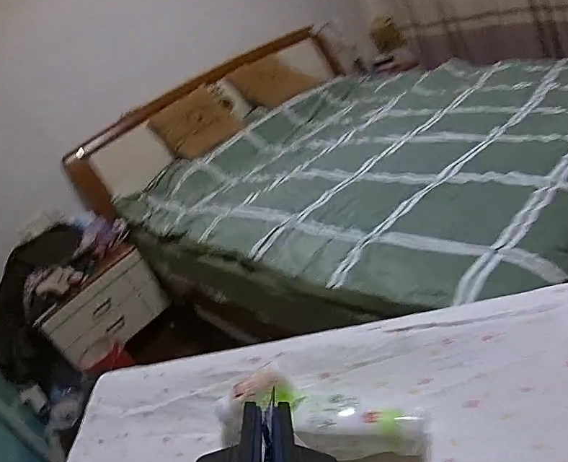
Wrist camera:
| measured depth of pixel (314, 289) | 102.3 cm |
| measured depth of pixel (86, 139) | 223.4 cm |
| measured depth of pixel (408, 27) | 301.9 cm |
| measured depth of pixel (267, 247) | 124.3 cm |
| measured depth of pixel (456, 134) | 137.9 cm |
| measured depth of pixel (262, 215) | 143.8 cm |
